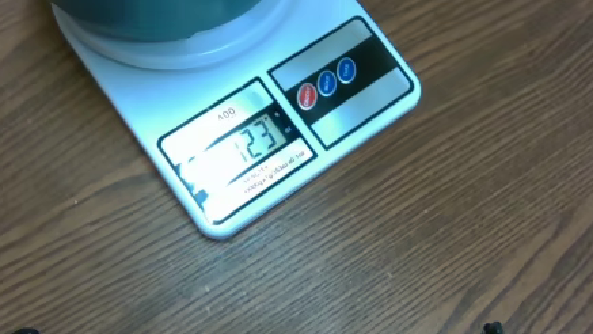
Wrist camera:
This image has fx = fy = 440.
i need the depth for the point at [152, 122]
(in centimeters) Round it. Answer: 23 cm
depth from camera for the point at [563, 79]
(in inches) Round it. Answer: 12 in
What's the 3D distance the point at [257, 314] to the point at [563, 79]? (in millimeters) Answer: 242 mm
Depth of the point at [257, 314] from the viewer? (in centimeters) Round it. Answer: 22 cm
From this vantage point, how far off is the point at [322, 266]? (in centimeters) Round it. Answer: 24 cm
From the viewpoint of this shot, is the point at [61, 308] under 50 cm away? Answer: Yes
